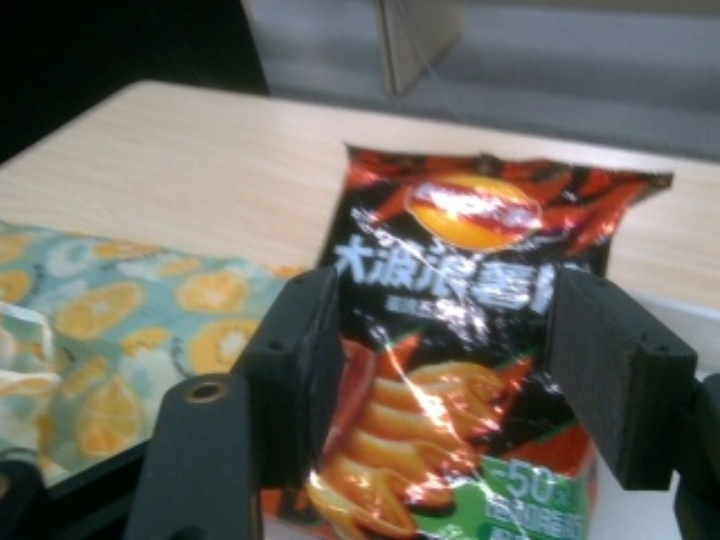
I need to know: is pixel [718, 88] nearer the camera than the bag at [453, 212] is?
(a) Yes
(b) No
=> (b)
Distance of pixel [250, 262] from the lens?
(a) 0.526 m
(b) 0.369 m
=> (b)
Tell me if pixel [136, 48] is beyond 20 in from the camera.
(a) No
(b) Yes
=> (b)
